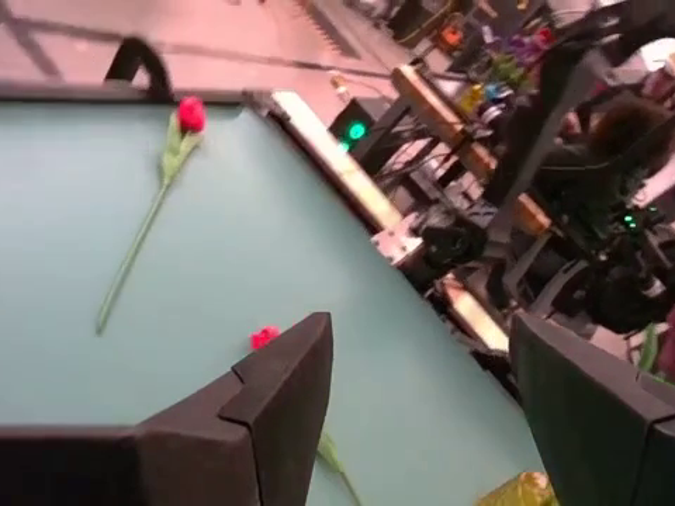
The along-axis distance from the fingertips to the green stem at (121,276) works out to 10.2 inches.
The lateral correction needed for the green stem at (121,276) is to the left.
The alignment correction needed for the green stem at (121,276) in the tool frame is 9.3 inches to the left and 3.6 inches down.
